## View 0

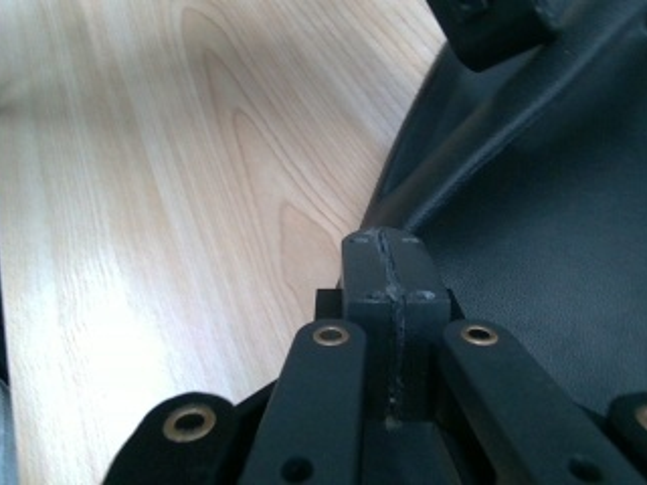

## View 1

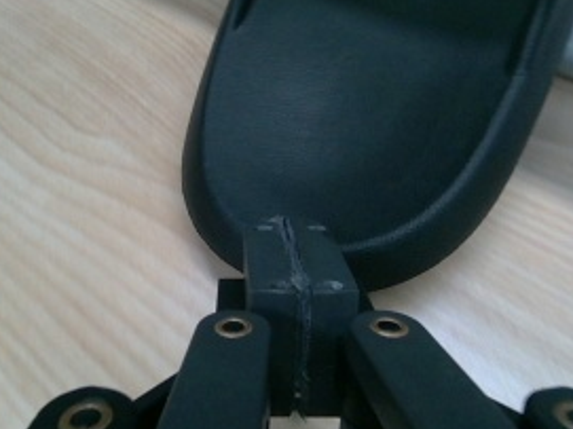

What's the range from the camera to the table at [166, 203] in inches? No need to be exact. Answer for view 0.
approximately 8 inches
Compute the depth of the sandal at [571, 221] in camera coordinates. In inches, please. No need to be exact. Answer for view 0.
approximately 5 inches
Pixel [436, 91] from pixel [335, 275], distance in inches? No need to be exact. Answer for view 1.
approximately 3 inches
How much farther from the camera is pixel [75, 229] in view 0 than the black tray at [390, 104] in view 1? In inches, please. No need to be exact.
3 inches
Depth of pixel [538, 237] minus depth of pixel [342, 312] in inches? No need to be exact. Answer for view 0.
approximately 2 inches
